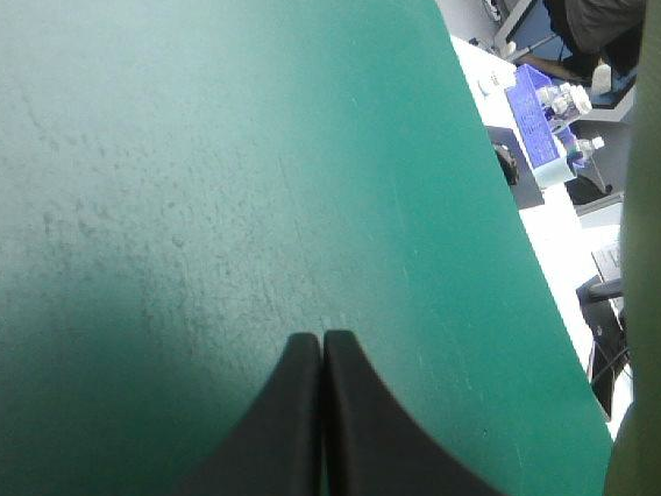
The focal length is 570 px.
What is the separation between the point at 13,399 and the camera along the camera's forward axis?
273mm

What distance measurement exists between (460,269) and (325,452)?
1.919 feet

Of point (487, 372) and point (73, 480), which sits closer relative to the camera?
point (73, 480)

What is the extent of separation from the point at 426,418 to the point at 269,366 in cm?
18.9

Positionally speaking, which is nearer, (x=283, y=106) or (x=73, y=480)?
(x=73, y=480)

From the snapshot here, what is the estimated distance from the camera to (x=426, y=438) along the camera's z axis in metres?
0.080

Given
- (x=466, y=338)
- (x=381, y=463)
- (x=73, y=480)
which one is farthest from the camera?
(x=466, y=338)

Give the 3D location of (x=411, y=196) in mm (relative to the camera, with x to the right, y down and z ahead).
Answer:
(91, -58, 646)

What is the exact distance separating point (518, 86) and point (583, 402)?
164.0cm

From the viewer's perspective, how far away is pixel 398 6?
80.7 cm

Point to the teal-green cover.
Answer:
(182, 205)

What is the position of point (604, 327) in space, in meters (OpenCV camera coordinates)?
(0.766, 0.222, 1.656)

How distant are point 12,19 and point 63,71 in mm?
38

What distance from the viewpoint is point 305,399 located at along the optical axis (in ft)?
0.292

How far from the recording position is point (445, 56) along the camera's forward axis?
0.886m

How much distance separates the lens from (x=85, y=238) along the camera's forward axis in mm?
326

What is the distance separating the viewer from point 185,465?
330mm

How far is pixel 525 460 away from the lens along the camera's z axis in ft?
2.102
